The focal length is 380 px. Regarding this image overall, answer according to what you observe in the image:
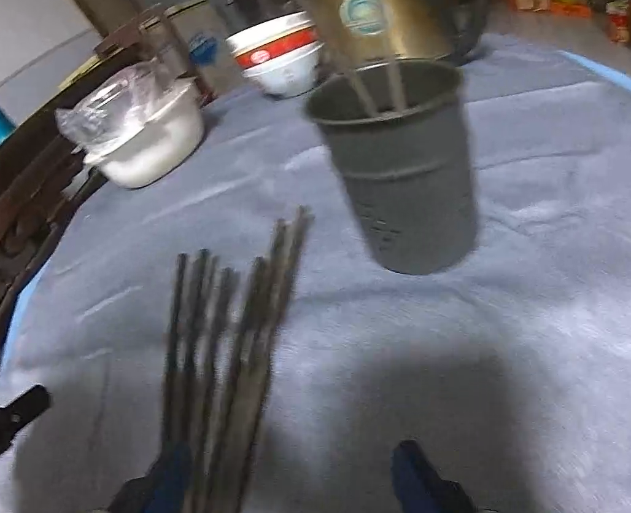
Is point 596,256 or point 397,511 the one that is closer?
point 397,511

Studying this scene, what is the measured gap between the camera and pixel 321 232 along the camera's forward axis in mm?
269

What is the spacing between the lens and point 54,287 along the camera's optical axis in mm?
408

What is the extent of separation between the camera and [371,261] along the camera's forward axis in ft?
0.765

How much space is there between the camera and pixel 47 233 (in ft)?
1.748

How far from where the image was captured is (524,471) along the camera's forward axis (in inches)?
4.77

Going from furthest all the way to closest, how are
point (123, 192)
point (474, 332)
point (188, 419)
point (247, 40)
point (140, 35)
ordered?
point (140, 35) → point (123, 192) → point (247, 40) → point (188, 419) → point (474, 332)

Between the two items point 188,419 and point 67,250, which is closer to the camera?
point 188,419

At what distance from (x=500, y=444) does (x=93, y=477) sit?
0.248 metres

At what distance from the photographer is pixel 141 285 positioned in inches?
12.42

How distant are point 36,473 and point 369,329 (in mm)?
288

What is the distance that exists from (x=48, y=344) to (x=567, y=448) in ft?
1.456

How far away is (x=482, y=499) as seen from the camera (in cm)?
12.0

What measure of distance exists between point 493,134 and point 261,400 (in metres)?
0.277

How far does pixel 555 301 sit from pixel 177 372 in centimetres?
23.1

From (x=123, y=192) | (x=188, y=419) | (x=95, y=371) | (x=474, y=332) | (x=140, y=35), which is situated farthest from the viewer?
(x=140, y=35)

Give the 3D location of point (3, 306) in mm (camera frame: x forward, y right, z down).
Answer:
(427, -469, 45)

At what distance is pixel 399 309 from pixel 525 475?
0.108 meters

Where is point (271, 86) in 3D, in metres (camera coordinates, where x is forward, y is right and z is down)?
(0.486, -0.055, -0.239)

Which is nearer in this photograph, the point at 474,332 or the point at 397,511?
the point at 397,511

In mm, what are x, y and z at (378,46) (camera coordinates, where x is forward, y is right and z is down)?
(371, 72, -238)

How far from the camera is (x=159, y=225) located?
0.382 metres

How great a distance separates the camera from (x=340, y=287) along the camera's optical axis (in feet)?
0.743
